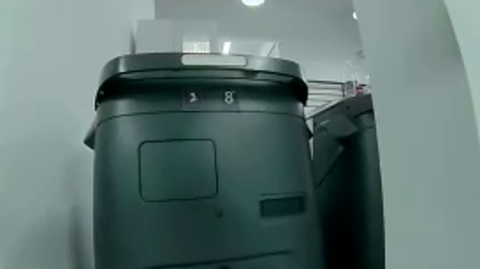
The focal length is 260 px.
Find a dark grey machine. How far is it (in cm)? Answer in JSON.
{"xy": [197, 192], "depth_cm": 52.9}
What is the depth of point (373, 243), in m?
0.771
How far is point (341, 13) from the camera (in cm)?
554.8
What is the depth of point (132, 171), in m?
0.515
